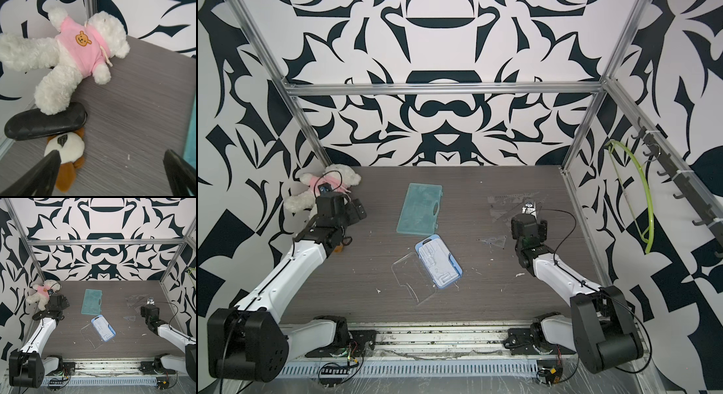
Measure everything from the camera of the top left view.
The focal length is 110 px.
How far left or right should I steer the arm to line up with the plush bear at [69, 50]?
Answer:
left by 9.1 cm
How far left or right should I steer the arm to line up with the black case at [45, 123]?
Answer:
left by 12.6 cm
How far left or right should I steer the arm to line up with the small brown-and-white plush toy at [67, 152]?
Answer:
left by 7.8 cm
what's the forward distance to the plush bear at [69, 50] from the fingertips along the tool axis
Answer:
21.0 cm
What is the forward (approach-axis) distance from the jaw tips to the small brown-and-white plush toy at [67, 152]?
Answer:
7.7 cm
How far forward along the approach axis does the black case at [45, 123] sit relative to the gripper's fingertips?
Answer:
10.9 cm
